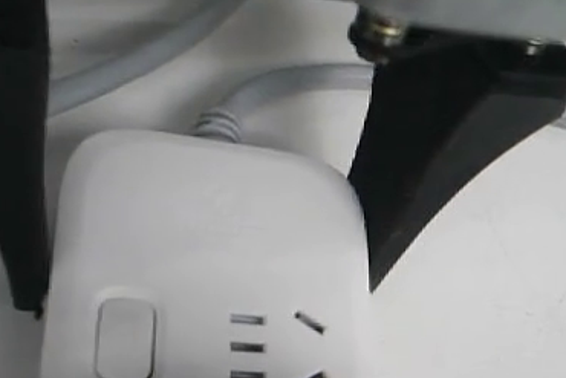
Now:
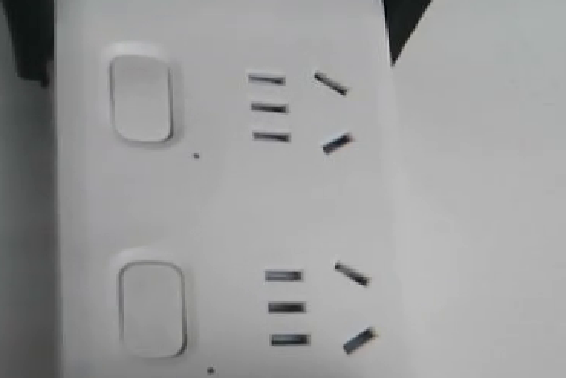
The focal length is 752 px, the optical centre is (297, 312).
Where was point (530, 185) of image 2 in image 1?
out of view
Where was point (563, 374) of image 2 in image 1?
out of view
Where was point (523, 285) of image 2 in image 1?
out of view
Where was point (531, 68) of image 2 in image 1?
[496, 308]
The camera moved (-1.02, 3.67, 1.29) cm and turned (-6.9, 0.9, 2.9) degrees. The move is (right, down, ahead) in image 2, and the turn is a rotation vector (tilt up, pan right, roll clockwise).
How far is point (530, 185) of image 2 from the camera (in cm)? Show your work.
In image 1: out of view, so can't triangulate
Depth by eye ≈ 20.3 cm
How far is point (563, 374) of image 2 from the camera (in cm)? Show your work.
In image 1: out of view, so can't triangulate
Depth by eye ≈ 19.4 cm
